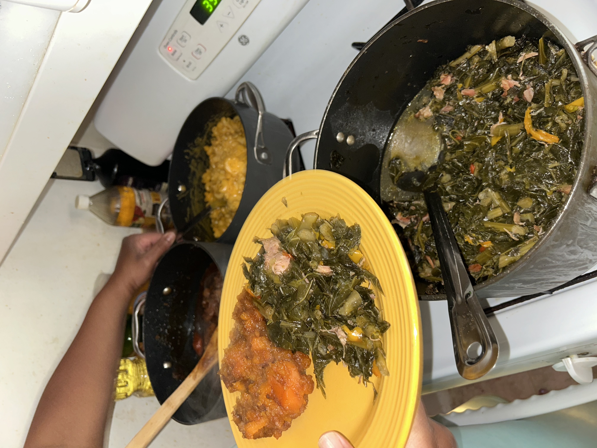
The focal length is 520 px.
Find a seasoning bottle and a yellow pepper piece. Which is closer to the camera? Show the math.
Seasoning bottle: pixel (125, 205), depth ~ 83.6 cm
Yellow pepper piece: pixel (538, 131), depth ~ 48.3 cm
Comparison: 48.3 < 83.6
Closer: yellow pepper piece
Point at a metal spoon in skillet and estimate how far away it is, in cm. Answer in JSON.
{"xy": [457, 289], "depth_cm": 46.1}
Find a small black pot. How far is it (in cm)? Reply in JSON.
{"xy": [180, 329], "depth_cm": 76.6}
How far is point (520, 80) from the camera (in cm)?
50.7
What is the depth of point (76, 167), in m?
0.880
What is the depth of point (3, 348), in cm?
74.9
